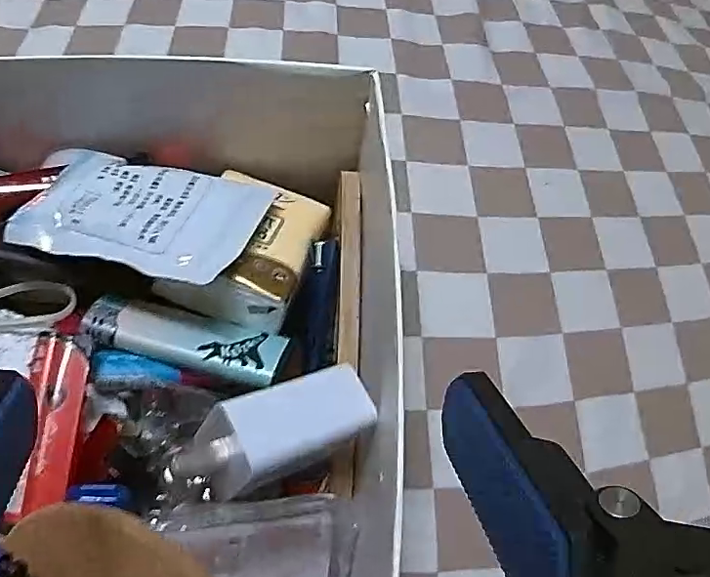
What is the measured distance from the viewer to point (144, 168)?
234 millimetres

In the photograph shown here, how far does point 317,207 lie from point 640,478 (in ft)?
0.698

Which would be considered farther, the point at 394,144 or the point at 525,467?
the point at 394,144

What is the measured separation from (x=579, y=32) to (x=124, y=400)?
450mm

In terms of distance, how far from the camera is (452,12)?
1.443 feet

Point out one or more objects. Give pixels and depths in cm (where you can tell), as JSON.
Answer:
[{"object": "white box", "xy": [379, 230]}, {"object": "white charger", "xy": [287, 426], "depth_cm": 18.0}]

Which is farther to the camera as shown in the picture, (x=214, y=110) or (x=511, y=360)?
(x=511, y=360)

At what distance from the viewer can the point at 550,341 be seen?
1.013 ft

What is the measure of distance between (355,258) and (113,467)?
12.4 centimetres

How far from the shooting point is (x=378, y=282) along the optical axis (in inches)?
8.21

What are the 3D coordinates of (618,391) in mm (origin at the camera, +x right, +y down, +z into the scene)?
(142, 57, 298)

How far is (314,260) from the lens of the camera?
241mm

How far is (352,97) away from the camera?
9.41 inches

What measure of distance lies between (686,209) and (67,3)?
486mm

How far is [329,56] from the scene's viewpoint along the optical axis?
0.396 m

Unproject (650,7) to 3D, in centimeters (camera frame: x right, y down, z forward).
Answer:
(30.3, -25.8, 49.4)

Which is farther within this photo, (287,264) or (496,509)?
(287,264)

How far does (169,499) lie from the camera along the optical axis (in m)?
0.180
